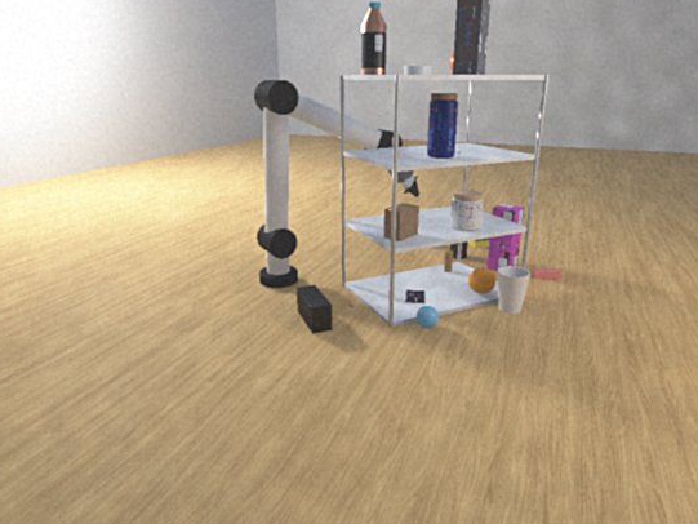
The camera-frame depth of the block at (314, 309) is 4 feet.
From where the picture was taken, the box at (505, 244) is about 5 feet away.
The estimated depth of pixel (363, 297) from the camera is 5 feet.
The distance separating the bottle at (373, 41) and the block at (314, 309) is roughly 2 feet.
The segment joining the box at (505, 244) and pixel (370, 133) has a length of 2 feet.
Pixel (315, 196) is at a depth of 9 feet.
